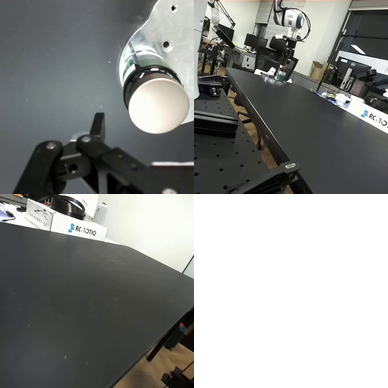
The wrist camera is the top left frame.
Camera distance of point (168, 17), in m? Number only. -> 0.245
What's the distance to point (46, 41) from the camera position, in m? Number only. -> 0.298
So how far away from us is point (85, 50) in this picture, in m? Number only. -> 0.297
How far is it from point (142, 86) over to point (85, 50), in m? Number only. -> 0.156
Is point (186, 114) out past 0.08 metres from the camera? -> Yes.
Does point (189, 12) lie beyond 0.11 metres of the camera? -> Yes.
I wonder if point (27, 98) is further away from the camera than point (142, 86). -> Yes.
Could you work out the distance between point (168, 17) and point (186, 114), in m? Number only. -> 0.141
